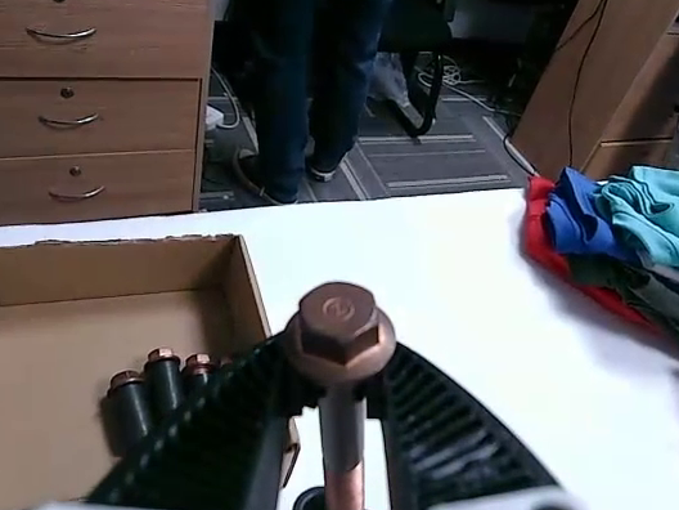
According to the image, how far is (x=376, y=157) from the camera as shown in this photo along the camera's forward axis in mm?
2068

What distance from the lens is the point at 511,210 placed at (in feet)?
1.892

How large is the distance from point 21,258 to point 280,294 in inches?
6.62

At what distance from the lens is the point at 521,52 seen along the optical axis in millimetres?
2742

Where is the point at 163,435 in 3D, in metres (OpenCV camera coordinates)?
(-0.028, 0.029, 0.095)

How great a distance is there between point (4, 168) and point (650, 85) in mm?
1816

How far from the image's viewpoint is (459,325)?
0.450m

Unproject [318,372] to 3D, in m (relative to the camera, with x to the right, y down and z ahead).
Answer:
(-0.004, 0.023, 0.116)

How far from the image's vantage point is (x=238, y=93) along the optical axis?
6.968ft

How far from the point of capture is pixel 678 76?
182.2 centimetres

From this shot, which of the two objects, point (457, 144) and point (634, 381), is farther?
point (457, 144)

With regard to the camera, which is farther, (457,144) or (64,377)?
(457,144)

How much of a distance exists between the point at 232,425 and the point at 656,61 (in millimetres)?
2015

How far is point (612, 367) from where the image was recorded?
450 millimetres

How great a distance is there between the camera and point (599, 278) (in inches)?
18.52

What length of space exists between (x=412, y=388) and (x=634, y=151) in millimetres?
2201

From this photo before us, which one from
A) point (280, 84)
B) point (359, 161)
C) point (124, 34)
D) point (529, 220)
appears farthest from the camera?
point (359, 161)

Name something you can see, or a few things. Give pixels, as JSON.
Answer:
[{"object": "copper bolt", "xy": [340, 437]}]
